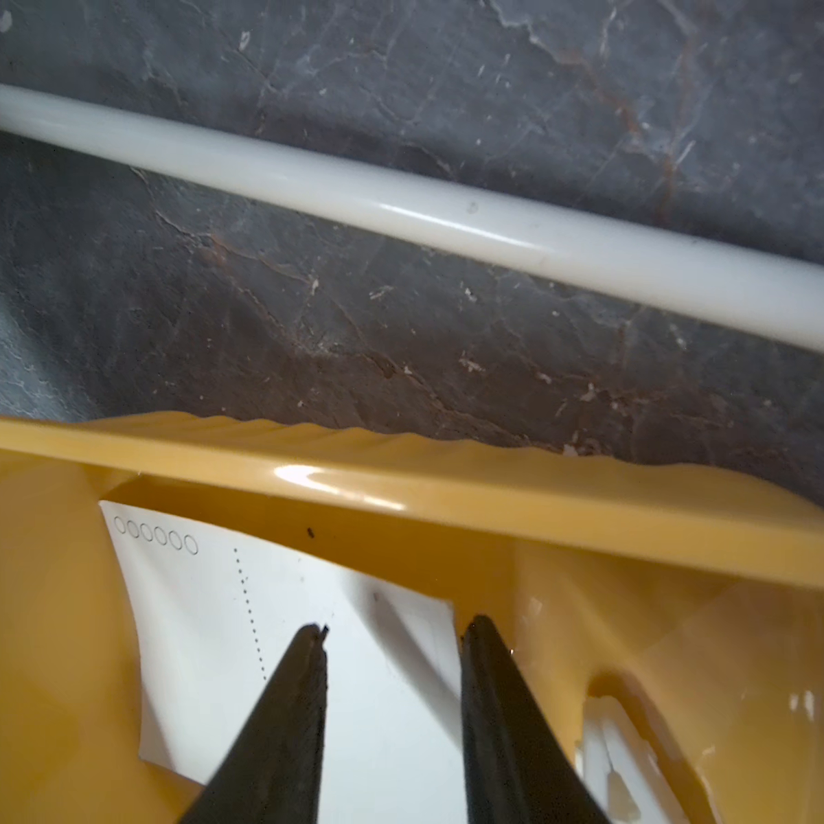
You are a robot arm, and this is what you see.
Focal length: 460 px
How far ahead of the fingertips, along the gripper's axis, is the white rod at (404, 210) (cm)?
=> 4.5 cm.
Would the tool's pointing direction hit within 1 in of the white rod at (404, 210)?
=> No.
